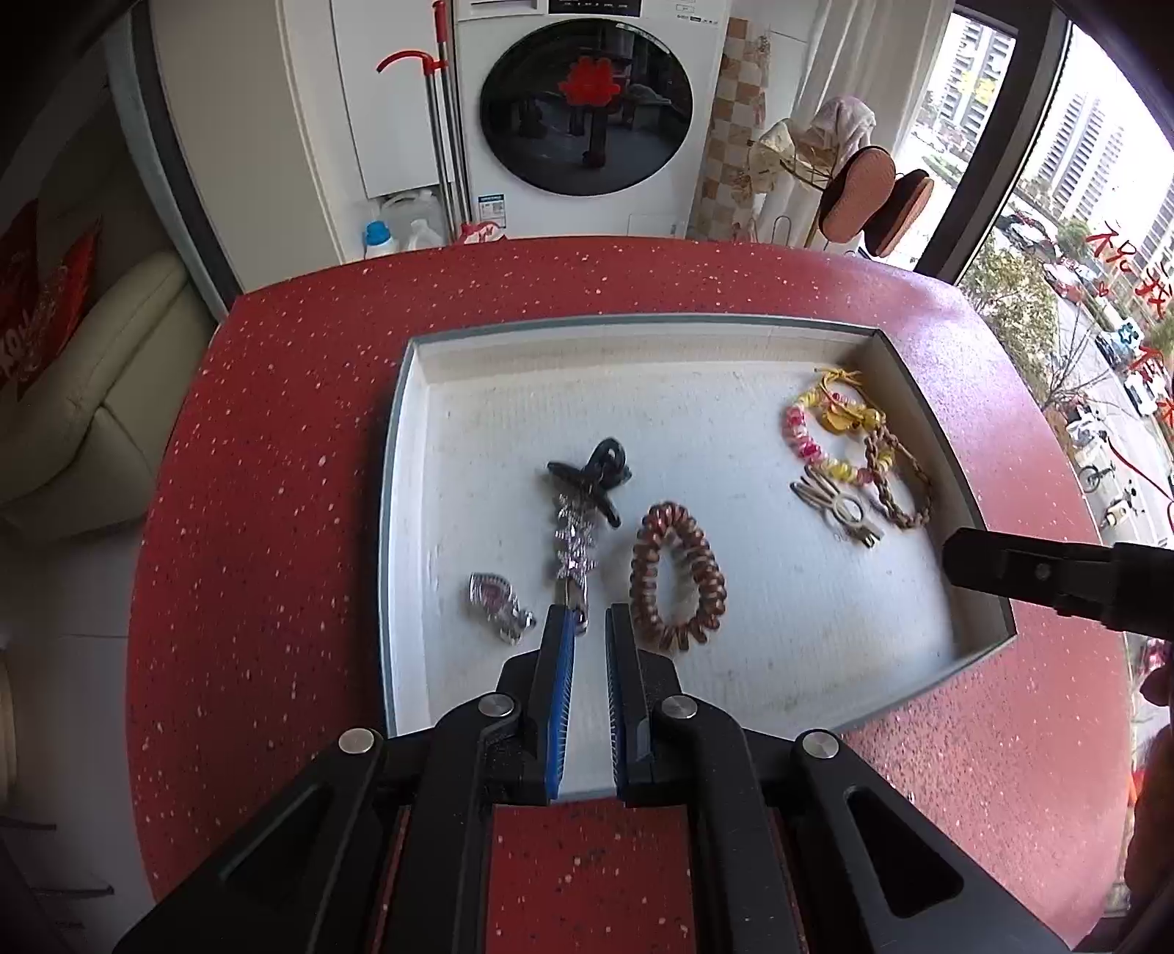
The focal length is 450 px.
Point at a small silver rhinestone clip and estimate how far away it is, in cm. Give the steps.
Position in the image: (491, 591)
Opposite edges: (473, 573), (523, 632)
Span in pixels = √((523 - 473)² + (632 - 573)²) = 77 px
True span ≈ 3.1 cm
Distance from the camera = focal length · true span / span in pixels = 450 · 3.1 / 77 = 18.1 cm
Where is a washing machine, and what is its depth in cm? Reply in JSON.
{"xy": [548, 114], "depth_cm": 73.3}
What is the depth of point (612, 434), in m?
0.22
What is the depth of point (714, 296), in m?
0.29
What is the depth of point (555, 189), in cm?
92.3
